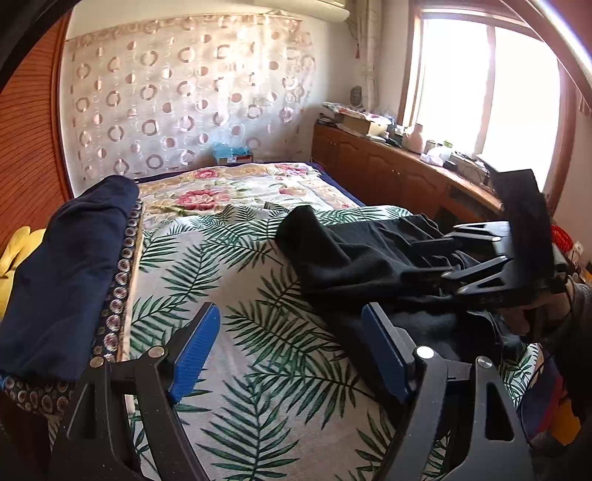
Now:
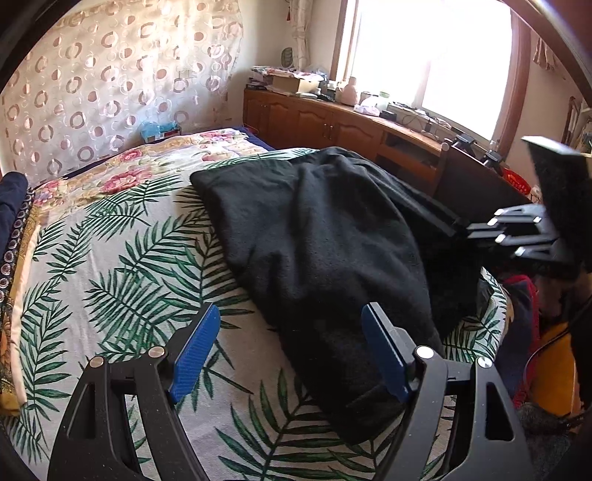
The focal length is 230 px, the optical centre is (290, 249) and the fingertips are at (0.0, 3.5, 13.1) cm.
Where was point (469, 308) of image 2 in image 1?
[510, 352]
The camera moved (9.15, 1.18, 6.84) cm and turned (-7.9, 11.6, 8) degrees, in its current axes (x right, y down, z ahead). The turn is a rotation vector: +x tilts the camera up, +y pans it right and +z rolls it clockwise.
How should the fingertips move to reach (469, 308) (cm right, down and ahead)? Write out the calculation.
Match in image 1: (510, 352)
Lens distortion: too large to triangulate
Estimated depth ~ 19.7 cm
Right of the camera ~ 20.5 cm
Down from the camera ~ 6.7 cm
From the fingertips = (right, down, depth) - fingertips = (20.5, 6.7, 19.7) - (0.0, 3.5, 13.1) = (20.5, 3.2, 6.6) cm
Is that point where the fingertips would close? no
